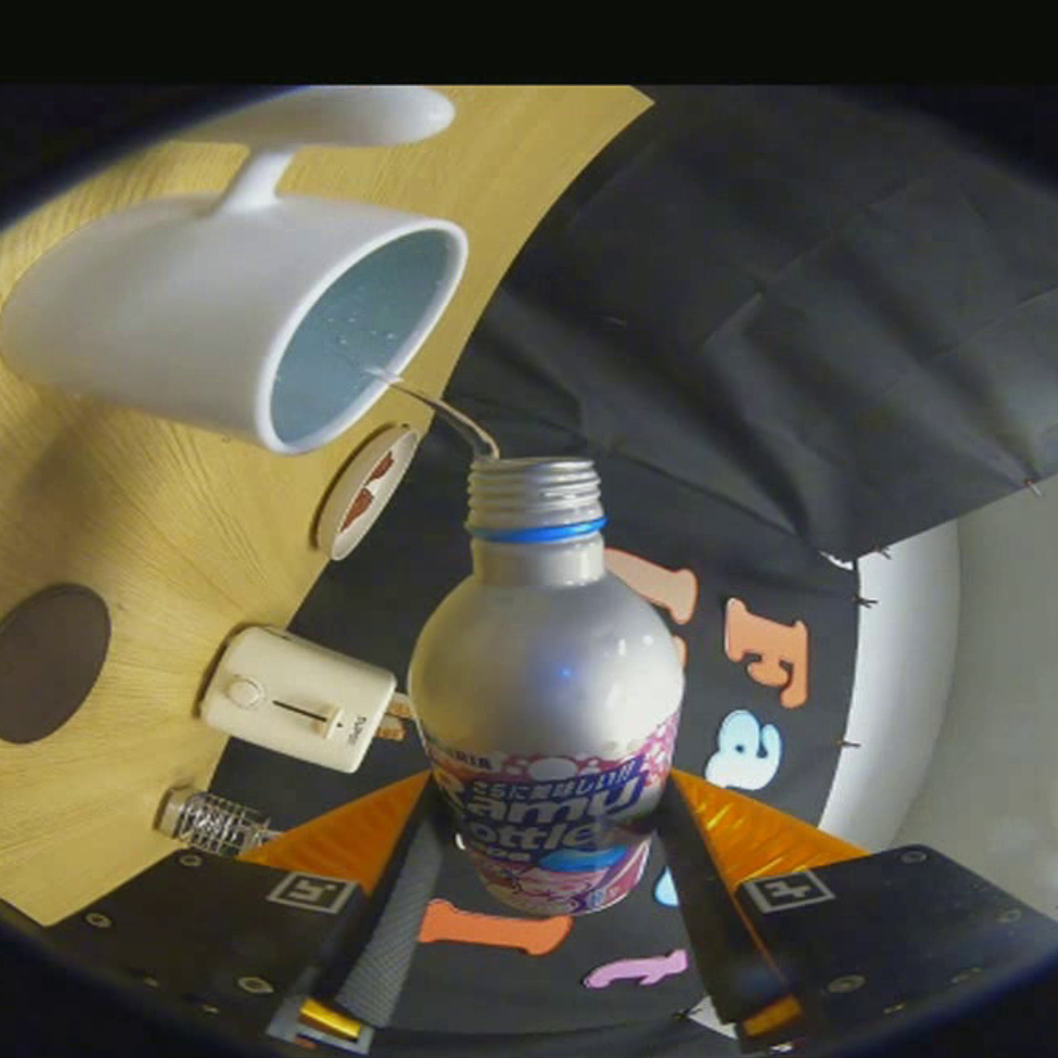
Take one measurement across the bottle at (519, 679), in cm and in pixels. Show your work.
True span: about 6.0 cm
Opposite edges: (411, 662), (679, 706)
Span in pixels = sqrt((679 - 411)^2 + (706 - 662)^2) = 272 px
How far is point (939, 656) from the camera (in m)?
1.444
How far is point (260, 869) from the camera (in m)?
0.076
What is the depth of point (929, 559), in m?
1.505
